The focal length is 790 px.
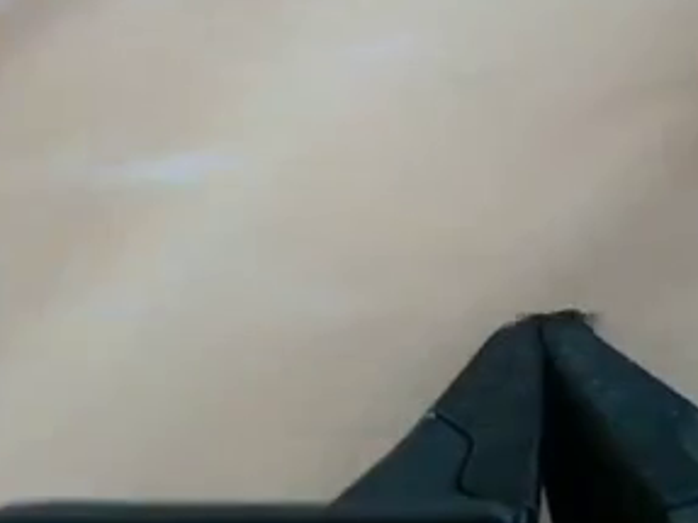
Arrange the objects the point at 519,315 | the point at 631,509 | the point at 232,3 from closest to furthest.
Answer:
1. the point at 631,509
2. the point at 519,315
3. the point at 232,3

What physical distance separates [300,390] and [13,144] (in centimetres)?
6.6

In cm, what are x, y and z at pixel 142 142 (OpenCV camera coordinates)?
(-3.4, -2.0, 13.4)

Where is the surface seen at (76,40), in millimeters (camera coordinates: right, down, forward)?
(-47, -39, 142)

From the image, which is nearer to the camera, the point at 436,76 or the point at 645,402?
the point at 645,402

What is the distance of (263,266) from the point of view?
123 millimetres

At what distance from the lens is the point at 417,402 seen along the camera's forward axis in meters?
0.110

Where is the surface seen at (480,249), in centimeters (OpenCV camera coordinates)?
(1.9, -0.2, 11.4)

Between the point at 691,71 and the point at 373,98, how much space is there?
1.97 inches

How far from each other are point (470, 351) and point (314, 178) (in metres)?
0.037

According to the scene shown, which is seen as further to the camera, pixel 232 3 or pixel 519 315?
pixel 232 3

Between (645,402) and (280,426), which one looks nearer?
(645,402)

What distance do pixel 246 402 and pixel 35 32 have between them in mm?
78

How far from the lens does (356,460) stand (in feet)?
0.367

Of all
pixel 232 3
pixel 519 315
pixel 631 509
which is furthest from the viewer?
pixel 232 3

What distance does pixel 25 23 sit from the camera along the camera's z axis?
0.477 feet

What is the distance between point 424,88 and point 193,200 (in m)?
0.041

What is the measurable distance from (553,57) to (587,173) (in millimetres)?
21

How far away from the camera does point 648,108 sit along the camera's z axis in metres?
0.115

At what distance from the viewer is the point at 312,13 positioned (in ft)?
0.437

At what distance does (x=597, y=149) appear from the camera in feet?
0.376

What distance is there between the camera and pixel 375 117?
4.87 inches

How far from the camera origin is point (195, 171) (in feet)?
0.427
